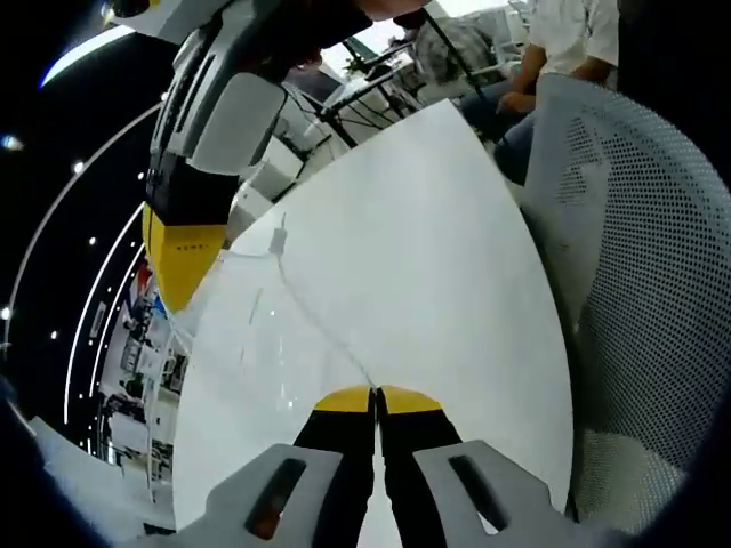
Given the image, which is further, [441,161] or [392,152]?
[392,152]

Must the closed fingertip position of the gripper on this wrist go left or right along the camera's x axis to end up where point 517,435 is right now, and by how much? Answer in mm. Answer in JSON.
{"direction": "right", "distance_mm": 117}

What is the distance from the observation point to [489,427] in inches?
5.95

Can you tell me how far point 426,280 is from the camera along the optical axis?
0.859 feet

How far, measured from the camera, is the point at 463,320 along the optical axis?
8.48 inches

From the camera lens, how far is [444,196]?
30.9 centimetres

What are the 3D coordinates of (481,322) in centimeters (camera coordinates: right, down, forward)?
(10.0, 4.3, 20.3)

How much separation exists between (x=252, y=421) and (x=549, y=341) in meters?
0.40

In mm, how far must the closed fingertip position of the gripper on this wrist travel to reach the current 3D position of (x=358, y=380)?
125

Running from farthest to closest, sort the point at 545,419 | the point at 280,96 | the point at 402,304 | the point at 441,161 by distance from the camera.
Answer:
the point at 441,161 > the point at 402,304 > the point at 545,419 > the point at 280,96

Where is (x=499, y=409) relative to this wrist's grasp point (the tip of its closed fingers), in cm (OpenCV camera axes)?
(10.6, 5.8, 3.1)

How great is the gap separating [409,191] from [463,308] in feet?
0.71

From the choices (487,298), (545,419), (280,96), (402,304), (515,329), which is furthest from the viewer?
(402,304)

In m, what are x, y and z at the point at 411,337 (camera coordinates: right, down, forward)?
(0.040, 0.062, 0.237)

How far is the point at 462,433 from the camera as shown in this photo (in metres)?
0.16

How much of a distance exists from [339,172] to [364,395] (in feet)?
1.80

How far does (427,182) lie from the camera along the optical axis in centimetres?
34.6

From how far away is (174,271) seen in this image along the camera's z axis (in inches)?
2.97

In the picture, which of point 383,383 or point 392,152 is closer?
point 383,383

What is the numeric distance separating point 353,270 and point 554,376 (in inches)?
10.90

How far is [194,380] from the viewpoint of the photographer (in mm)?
499

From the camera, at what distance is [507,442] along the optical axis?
135mm

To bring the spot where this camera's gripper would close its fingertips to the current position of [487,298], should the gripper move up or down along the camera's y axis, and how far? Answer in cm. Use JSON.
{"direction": "up", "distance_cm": 2.9}

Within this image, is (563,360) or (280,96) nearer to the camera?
(280,96)

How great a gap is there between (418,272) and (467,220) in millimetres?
87

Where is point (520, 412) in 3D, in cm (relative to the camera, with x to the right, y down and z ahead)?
(11.8, 10.9, 14.3)

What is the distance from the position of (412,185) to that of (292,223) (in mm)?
319
